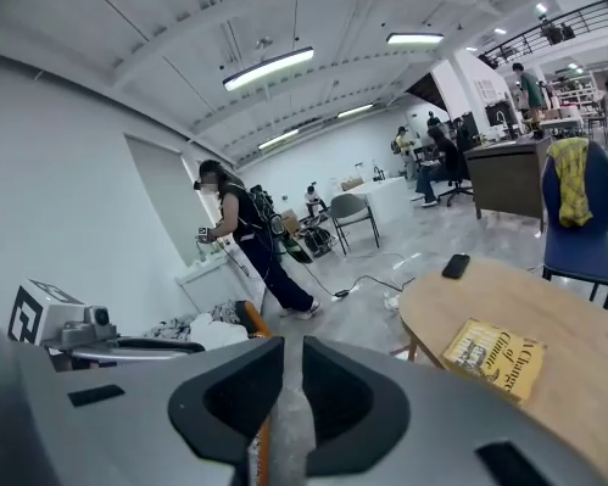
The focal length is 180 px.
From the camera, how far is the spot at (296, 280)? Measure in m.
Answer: 2.29 m
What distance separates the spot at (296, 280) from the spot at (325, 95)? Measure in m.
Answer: 4.15 m
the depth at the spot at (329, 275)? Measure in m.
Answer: 2.07 m
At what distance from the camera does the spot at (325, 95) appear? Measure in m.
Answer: 3.61 m
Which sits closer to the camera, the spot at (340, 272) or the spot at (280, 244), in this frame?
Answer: the spot at (280, 244)
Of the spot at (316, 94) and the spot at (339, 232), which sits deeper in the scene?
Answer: the spot at (316, 94)
